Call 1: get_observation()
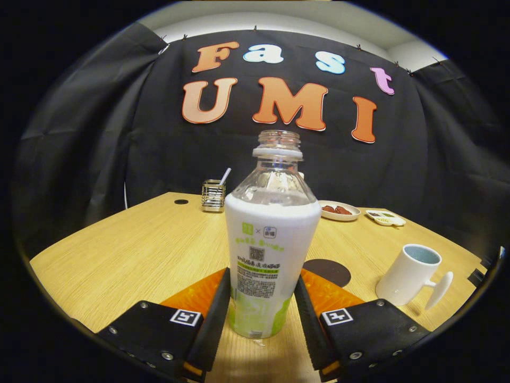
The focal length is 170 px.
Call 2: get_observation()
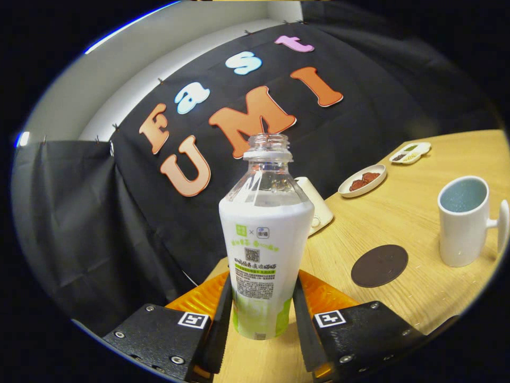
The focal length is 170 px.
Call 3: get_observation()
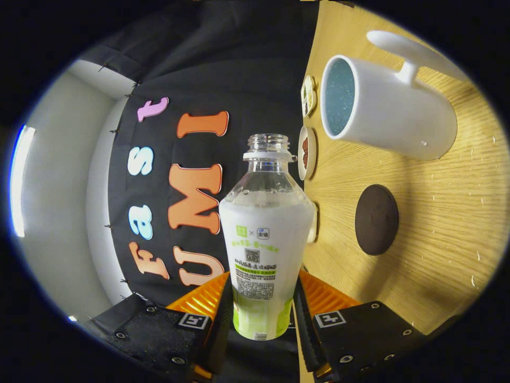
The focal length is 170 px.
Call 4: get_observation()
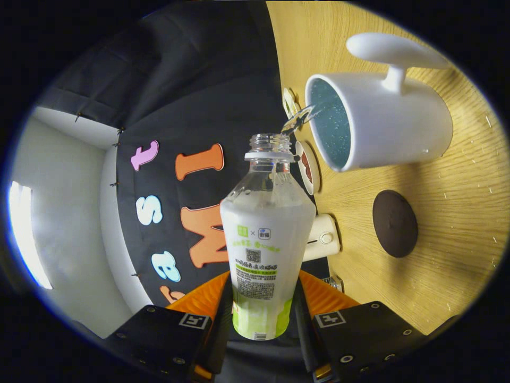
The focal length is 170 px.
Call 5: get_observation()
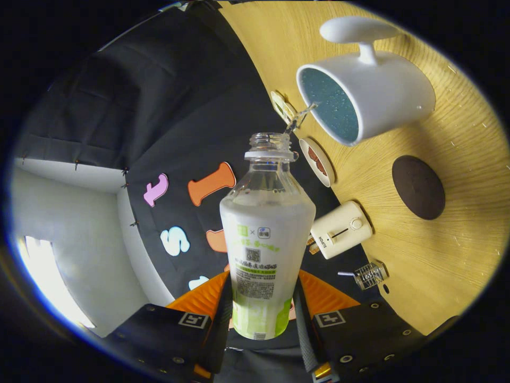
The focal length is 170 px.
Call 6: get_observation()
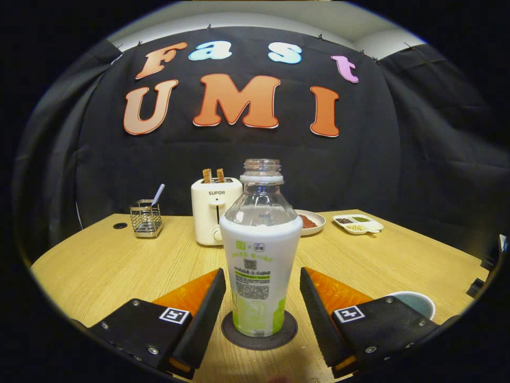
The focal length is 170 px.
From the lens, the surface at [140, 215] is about fifteen inches away.
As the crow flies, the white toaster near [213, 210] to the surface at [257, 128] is eighteen inches.
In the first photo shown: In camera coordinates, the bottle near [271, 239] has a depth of three inches.
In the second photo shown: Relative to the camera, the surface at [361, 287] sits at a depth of six inches.
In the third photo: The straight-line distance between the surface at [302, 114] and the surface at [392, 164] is twenty-nine inches.
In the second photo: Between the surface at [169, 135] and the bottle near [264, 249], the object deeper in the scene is the surface at [169, 135].
